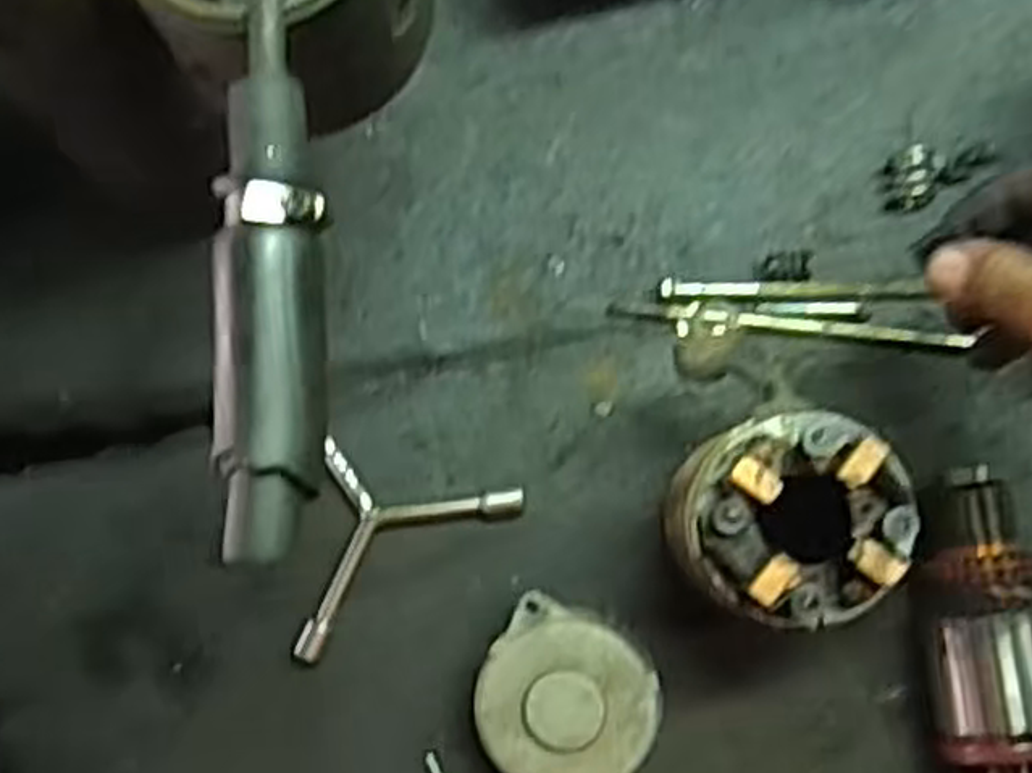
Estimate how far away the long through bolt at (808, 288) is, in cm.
50.6
